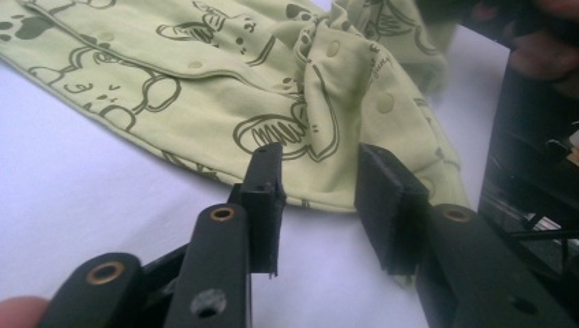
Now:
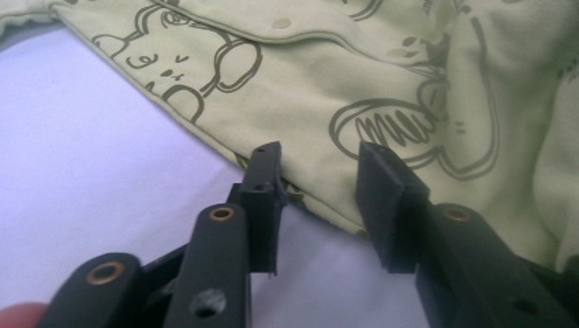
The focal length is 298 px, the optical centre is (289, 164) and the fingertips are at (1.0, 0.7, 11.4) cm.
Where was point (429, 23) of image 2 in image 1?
[297, 70]
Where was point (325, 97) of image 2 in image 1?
[229, 115]
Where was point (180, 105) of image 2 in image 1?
[116, 119]
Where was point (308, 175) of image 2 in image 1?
[218, 164]
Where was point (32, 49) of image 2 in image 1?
out of view
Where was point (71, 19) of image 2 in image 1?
[5, 53]
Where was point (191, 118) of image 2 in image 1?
[126, 128]
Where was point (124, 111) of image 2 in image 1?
[63, 125]
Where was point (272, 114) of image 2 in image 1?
[190, 126]
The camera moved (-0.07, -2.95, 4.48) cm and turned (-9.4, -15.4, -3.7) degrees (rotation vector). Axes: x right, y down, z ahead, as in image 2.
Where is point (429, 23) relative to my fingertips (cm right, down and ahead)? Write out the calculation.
Same point in image 1: (297, 70)
Lens distortion: small
Corrected for the turn = (297, 70) rotated by (9.4, 15.4, 3.7) degrees = (392, 10)
Shift in x = 392 - 429 = -37 px
Pixels from centre = 392 - 289 = 103 px
Depth = (focal length * move right - pixels from centre * move ahead) / shift = (298 * (-0.07) - 103 * 4.48) / (-37) = (-20.86 - 461.44) / (-37) = -482.3 / (-37) = 13.0 cm
Right of the camera = (x - centre x) * depth / focal length = (429 - 289) * 13.0 / 298 = 6.1 cm
Down from the camera = (y - centre y) * depth / focal length = (23 - 164) * 13.0 / 298 = -6.2 cm
From the fingertips = (right, down, depth) - fingertips = (6.1, -6.2, 13.0) - (1.0, 0.7, 11.4) = (5.1, -6.9, 1.6) cm
Would closing now pinch that exact spot? no
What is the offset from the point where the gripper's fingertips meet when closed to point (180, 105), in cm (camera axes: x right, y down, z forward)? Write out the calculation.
Same point in image 1: (116, 119)
Lens distortion: small
Corrected for the turn = (116, 119) rotated by (9.4, 15.4, 3.7) degrees = (211, 67)
Shift in y = 67 - 105 = -38 px
Pixels from centre = 67 - 164 = -97 px
Depth = (focal length * move down - pixels from centre * move ahead) / shift = (298 * (-2.95) - (-97) * 4.48) / (-38) = (-879.1 - (-434.56)) / (-38) = -444.54 / (-38) = 11.7 cm
Right of the camera = (x - centre x) * depth / focal length = (180 - 289) * 11.7 / 298 = -4.3 cm
Down from the camera = (y - centre y) * depth / focal length = (105 - 164) * 11.7 / 298 = -2.3 cm
From the fingertips = (right, down, depth) - fingertips = (-4.3, -2.3, 11.7) - (1.0, 0.7, 11.4) = (-5.3, -3.0, 0.3) cm
Would closing now pinch that exact spot? no
